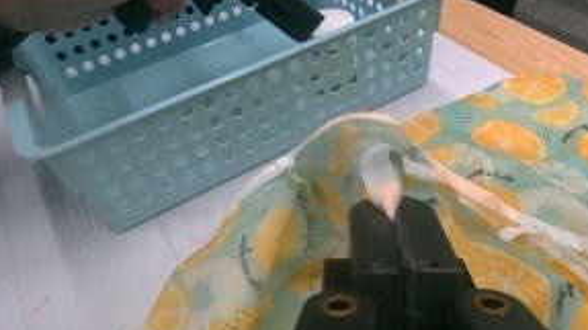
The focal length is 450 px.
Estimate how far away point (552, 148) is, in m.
0.302
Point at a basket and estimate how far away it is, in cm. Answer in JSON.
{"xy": [150, 111], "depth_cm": 24.8}
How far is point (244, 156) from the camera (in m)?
0.314
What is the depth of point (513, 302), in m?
0.073
